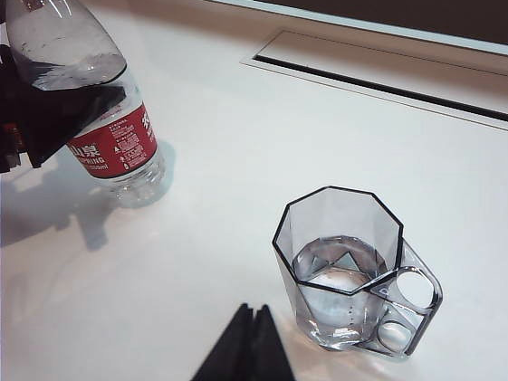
Operator: Which of these is nearer to the robot's fingertips: the mug near column 349, row 262 or the bottle near column 100, row 119?
Robot: mug
